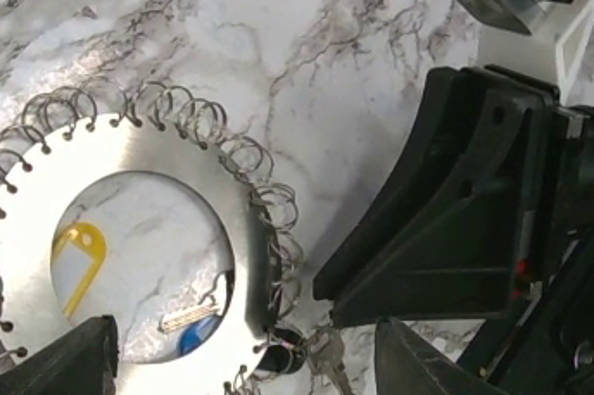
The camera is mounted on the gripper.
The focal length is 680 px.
> In a Cartesian frame with y pointing up over the image, would subtracting the y of the silver key at x=327, y=347 from the y of the yellow tag at x=82, y=235 give a positive or negative number?
positive
> Working rightmost-first in the camera view, which should be grasped before the other, the silver key at x=327, y=347 or the yellow tag at x=82, y=235?
the silver key
> Compared with the yellow tag at x=82, y=235, which side edge of the frame is the silver key at x=327, y=347 farther from, left or right?
left
